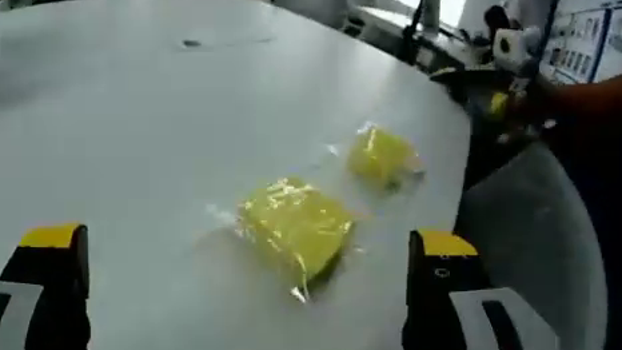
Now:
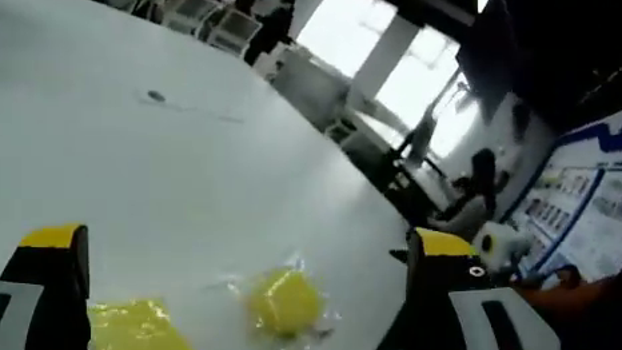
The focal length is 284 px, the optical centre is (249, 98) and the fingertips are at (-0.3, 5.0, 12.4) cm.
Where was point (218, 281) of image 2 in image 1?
[318, 157]
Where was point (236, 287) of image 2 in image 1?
[339, 153]
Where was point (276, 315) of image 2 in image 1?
[380, 162]
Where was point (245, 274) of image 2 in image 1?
[339, 144]
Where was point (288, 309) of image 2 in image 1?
[387, 159]
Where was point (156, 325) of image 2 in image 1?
[302, 191]
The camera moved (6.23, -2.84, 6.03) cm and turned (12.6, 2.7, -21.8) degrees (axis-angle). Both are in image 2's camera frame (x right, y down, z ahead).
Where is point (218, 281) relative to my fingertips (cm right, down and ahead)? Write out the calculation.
Match in image 1: (318, 157)
Lens distortion: too large to triangulate
Estimated depth ≈ 26.9 cm
Right of the camera ≈ -3.5 cm
Down from the camera ≈ 20.5 cm
Offset = (right, down, depth) - fingertips = (-3.5, 20.5, 26.9) - (-0.3, 5.0, 12.4) = (-3.2, 15.5, 14.5) cm
Would closing now pinch that exact spot? no
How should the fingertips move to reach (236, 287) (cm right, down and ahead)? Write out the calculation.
Match in image 1: (339, 153)
Lens distortion: too large to triangulate
Estimated depth ≈ 27.1 cm
Right of the camera ≈ -1.4 cm
Down from the camera ≈ 21.6 cm
Offset = (right, down, depth) - fingertips = (-1.4, 21.6, 27.1) - (-0.3, 5.0, 12.4) = (-1.1, 16.6, 14.7) cm
Would closing now pinch that exact spot? no
